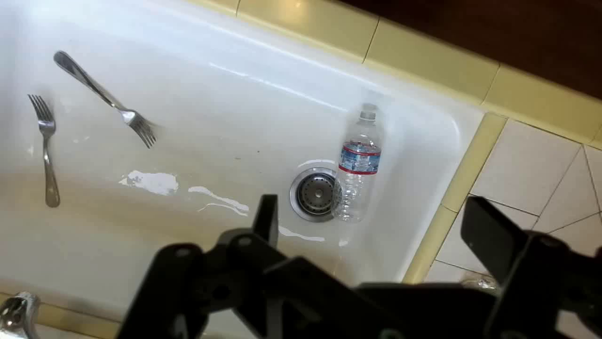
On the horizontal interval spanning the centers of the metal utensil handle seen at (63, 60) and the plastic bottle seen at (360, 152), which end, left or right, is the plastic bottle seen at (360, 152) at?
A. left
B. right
B.

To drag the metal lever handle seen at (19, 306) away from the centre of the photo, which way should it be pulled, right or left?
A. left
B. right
A.

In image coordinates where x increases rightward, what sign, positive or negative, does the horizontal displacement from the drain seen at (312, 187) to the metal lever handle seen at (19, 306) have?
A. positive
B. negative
B.

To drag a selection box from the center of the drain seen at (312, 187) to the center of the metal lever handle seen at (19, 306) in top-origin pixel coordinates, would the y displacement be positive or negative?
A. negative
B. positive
B.

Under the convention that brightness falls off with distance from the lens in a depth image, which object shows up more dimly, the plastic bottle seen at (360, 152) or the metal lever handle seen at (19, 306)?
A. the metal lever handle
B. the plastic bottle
B.

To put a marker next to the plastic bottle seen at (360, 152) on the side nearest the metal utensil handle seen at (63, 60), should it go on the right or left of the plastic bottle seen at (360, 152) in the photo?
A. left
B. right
A.

